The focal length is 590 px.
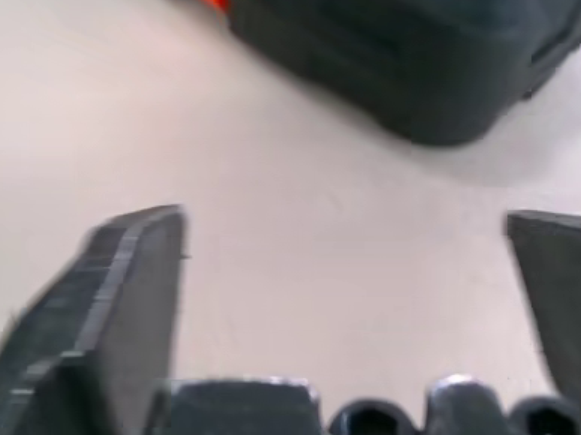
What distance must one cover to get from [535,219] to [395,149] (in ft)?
0.376

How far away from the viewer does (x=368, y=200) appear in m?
0.186

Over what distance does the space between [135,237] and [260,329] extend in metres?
0.080

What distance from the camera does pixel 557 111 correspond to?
0.221 m

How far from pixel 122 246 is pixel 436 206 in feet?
0.424

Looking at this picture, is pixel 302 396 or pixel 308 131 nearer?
pixel 302 396

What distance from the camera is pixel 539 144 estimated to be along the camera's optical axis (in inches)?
8.25

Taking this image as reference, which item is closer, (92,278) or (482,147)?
(92,278)

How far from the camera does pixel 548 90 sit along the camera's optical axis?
0.747 feet

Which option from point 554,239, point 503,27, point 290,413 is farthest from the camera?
point 503,27

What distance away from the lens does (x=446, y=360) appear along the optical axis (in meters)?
0.154

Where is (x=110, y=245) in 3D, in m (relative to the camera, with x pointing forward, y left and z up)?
(0.079, 0.024, -0.004)

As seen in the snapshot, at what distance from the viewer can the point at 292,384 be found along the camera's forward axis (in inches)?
2.21

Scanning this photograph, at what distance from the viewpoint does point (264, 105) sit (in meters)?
0.207

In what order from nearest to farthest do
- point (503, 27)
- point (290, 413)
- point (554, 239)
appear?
1. point (290, 413)
2. point (554, 239)
3. point (503, 27)

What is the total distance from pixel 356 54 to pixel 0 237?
12.2 centimetres

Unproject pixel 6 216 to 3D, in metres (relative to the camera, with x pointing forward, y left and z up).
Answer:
(0.171, 0.081, 0.000)

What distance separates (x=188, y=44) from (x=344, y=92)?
6.3 centimetres

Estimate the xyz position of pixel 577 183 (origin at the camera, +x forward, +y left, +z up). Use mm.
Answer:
(199, -98, 12)

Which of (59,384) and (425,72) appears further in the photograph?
(425,72)

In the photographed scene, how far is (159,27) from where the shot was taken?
0.227 m

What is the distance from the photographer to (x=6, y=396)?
6.2cm

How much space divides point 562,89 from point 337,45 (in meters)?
0.096
